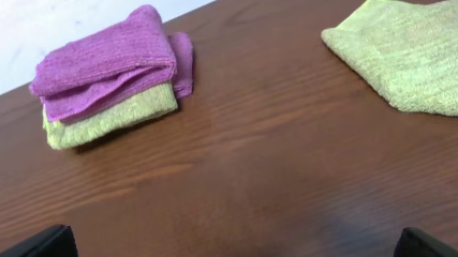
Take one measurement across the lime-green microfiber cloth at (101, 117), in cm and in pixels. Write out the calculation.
Real span: about 14.3 cm
Endpoints: (45, 130), (176, 102)
Apparent span = sqrt((176 - 45)^2 + (130 - 102)^2) = 134 px
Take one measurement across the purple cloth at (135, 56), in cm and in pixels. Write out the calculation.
Real span: about 19.1 cm
Endpoints: (34, 80), (191, 44)
Apparent span = sqrt((191 - 34)^2 + (80 - 44)^2) = 161 px
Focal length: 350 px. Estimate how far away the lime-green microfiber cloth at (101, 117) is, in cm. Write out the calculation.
Depth = focal length * real span / apparent span = 350 * 14.3 / 134 = 37.4 cm
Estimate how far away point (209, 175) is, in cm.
31.5
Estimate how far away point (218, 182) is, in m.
0.305
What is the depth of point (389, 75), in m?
0.304
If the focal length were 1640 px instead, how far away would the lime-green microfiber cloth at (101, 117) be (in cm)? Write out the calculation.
Depth = focal length * real span / apparent span = 1640 * 14.3 / 134 = 175.0 cm
